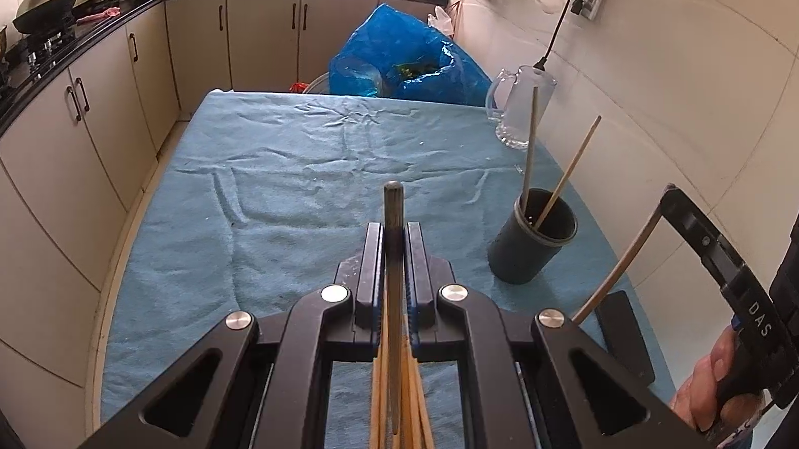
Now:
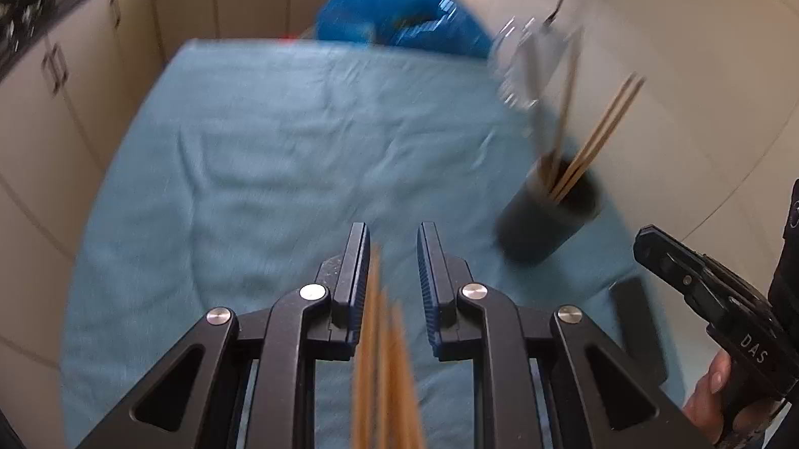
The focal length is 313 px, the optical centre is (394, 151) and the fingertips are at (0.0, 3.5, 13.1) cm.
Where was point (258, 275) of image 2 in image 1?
[293, 293]
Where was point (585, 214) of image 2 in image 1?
[565, 235]
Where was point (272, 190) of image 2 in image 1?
[300, 225]
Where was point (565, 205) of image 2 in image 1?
[547, 229]
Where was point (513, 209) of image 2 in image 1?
[504, 234]
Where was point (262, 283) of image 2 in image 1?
[295, 299]
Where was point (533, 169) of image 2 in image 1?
[520, 199]
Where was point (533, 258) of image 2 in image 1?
[522, 276]
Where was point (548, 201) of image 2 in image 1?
[533, 226]
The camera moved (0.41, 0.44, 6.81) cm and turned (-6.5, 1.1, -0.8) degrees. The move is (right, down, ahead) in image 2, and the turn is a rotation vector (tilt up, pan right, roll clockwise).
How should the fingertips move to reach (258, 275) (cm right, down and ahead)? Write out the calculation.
Same point in image 1: (293, 293)
Lens distortion: too large to triangulate
Depth ≈ 24.2 cm
Right of the camera ≈ -12.0 cm
Down from the camera ≈ 10.9 cm
From the fingertips = (right, down, depth) - fingertips = (-12.0, 10.9, 24.2) - (0.0, 3.5, 13.1) = (-12.0, 7.4, 11.1) cm
Is that point where the fingertips would close? no
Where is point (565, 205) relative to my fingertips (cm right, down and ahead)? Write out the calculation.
Same point in image 1: (547, 229)
Lens distortion: significant, but it mostly cancels in the depth
Without the rotation = (547, 229) rotated by (6.5, -1.1, 0.8) degrees = (536, 194)
Disparity in x = 536 - 565 = -29 px
Pixels from centre = 536 - 394 = 142 px
Depth = (focal length * move right - pixels from centre * move ahead) / disparity = (313 * 0.41 - 142 * 6.81) / (-29) = (128.33 - 967.02) / (-29) = -838.69 / (-29) = 28.9 cm
Right of the camera ≈ 18.0 cm
Down from the camera ≈ 5.7 cm
From the fingertips = (right, down, depth) - fingertips = (18.0, 5.7, 28.9) - (0.0, 3.5, 13.1) = (18.0, 2.2, 15.8) cm
Is that point where the fingertips would close? no
